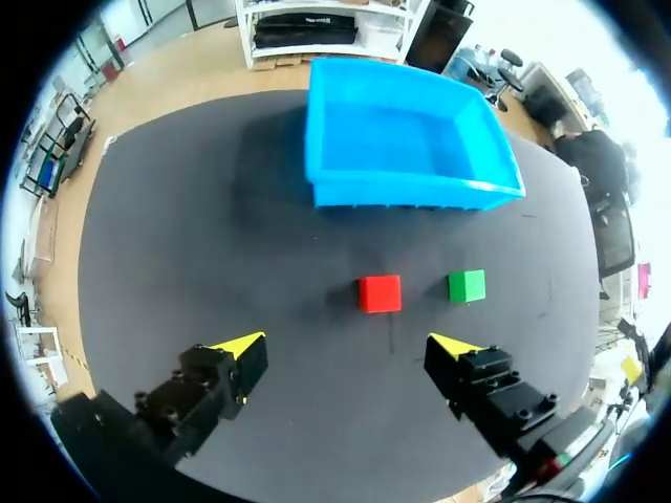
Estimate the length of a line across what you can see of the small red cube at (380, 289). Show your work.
Actual span ≈ 3.0 cm
Edge pixels: (380, 277), (380, 312)
Span in the image = 312 − 277 = 35 px
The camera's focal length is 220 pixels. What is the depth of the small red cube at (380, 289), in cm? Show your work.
Distance = focal length × actual span / span in the image = 220 × 3.0 / 35 = 18.9 cm
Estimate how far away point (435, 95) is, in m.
0.22
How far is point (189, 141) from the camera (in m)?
0.21
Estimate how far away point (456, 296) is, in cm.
20.6
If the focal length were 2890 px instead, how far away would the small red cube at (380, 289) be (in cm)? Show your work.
Distance = focal length × actual span / span in the image = 2890 × 3.0 / 35 = 247.7 cm
